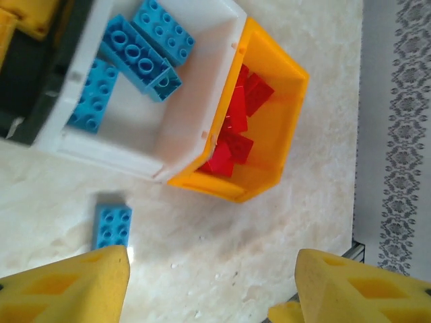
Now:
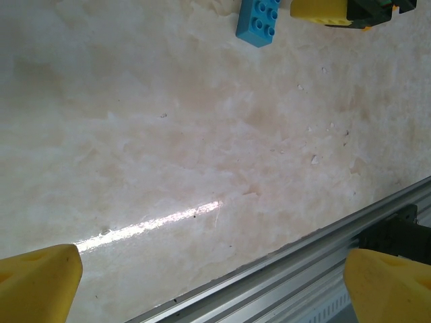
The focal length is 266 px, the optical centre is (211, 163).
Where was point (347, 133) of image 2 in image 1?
[235, 274]
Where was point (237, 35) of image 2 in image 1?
hidden
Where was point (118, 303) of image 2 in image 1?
out of view
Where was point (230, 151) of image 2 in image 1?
out of view
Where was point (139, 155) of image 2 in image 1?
out of view
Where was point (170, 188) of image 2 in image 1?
out of view
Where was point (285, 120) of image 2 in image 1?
[159, 300]
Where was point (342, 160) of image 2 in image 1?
[232, 297]
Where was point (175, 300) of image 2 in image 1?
out of view
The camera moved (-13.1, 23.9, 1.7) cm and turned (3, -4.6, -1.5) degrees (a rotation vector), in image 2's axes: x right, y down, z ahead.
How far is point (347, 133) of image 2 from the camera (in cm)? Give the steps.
In image 1: (235, 274)
Lens distortion: small
Without the rotation = (235, 274) rotated by (-3, 4.6, 1.5) degrees = (254, 293)
Shift in y = 293 - 133 = 160 px
Pixels from centre = 293 - 163 = 130 px
Depth = (focal length * move down - pixels from centre * move ahead) / shift = (266 * 23.9 - 130 * 1.7) / 160 = (6357.4 - 221) / 160 = 6136.4 / 160 = 38.4 cm
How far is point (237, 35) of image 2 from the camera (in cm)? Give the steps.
In image 1: hidden, so can't triangulate
Depth by eye ≈ 25.7 cm
